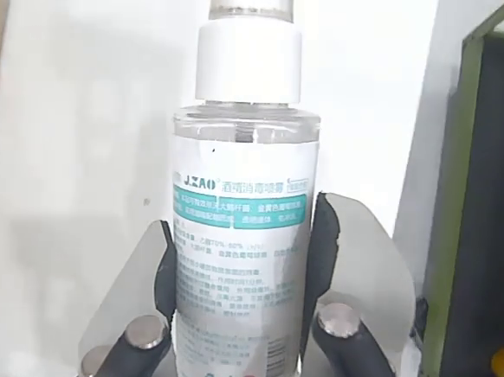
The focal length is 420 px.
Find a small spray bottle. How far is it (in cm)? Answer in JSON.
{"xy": [246, 150], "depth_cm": 9.9}
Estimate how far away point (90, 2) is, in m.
0.272
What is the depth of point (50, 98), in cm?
27.4
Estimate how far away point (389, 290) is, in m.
0.097
